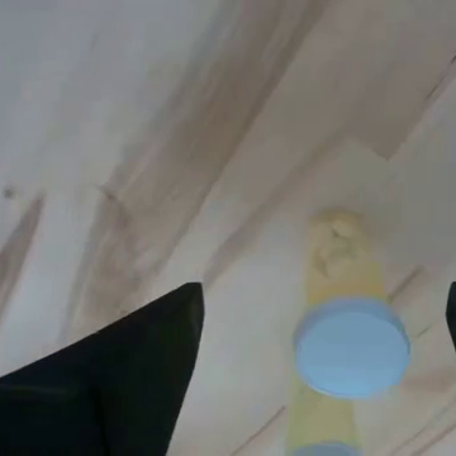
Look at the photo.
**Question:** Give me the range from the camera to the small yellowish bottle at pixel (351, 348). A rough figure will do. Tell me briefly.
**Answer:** The small yellowish bottle at pixel (351, 348) has a depth from the camera of 4 inches.

